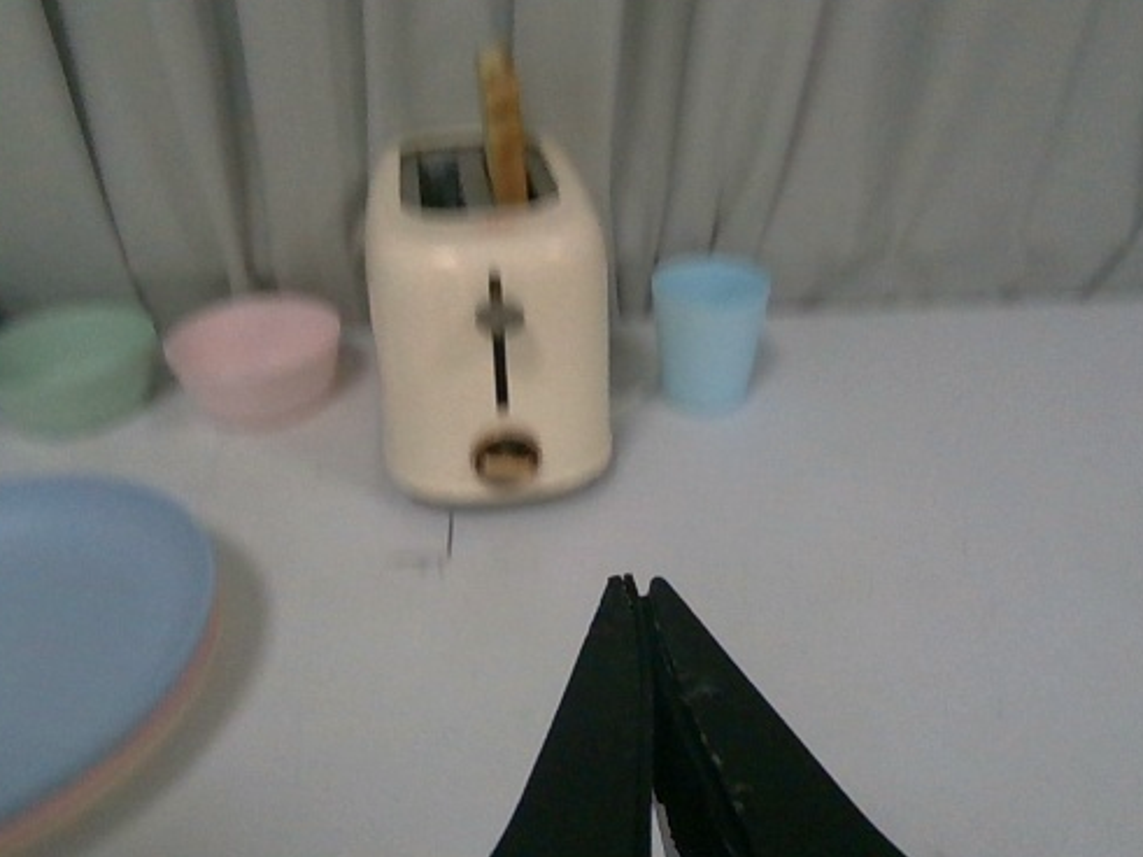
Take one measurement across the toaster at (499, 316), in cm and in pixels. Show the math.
Real span ≈ 12.3 cm
Edge pixels: (372, 325), (607, 310)
Span in the image = √((607 − 372)² + (325 − 310)²) = 235 px
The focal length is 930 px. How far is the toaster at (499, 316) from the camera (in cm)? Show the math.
Depth = focal length × real span ÷ span in the image = 930 × 12.3 ÷ 235 = 48.7 cm
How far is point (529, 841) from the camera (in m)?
0.064
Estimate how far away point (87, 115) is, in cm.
62.4
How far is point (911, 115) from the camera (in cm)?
63.4
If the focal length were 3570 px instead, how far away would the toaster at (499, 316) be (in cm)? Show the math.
Depth = focal length × real span ÷ span in the image = 3570 × 12.3 ÷ 235 = 186.9 cm
